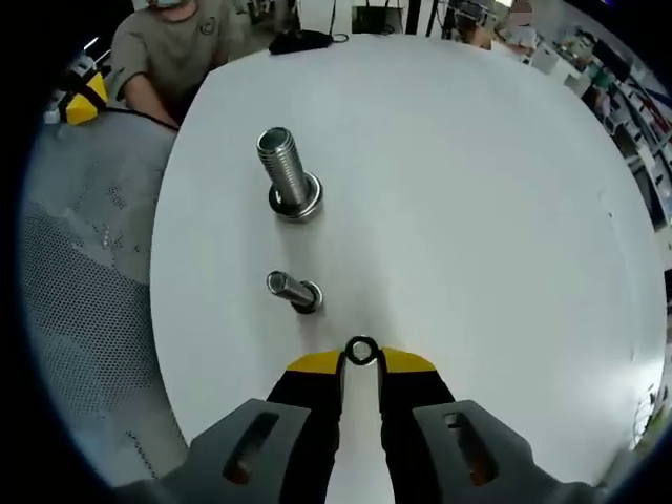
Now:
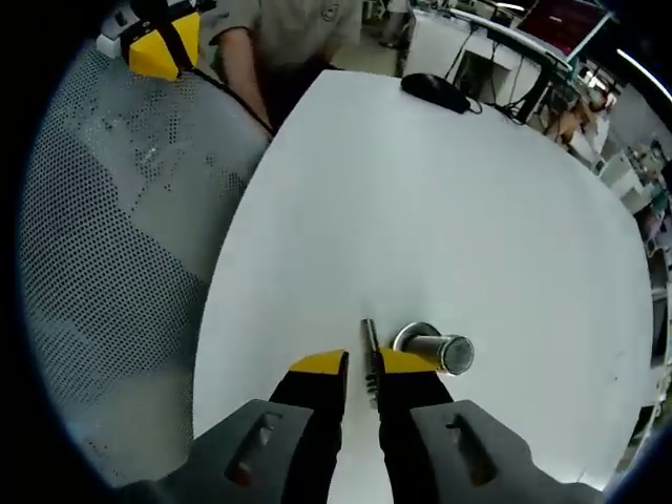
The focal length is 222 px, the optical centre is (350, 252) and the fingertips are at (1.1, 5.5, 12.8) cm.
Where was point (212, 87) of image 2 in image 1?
[124, 115]
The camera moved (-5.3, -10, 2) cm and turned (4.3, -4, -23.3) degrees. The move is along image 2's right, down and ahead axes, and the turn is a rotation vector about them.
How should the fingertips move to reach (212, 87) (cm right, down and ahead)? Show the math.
In image 1: (124, 115)
Lens distortion: too large to triangulate
Estimated depth ≈ 13.4 cm
Right of the camera ≈ -12.9 cm
Down from the camera ≈ -15.5 cm
Offset = (right, down, depth) − fingertips = (-12.9, -15.5, 13.4) − (1.1, 5.5, 12.8) = (-14.0, -21.0, 0.6) cm
Between the fingers? no
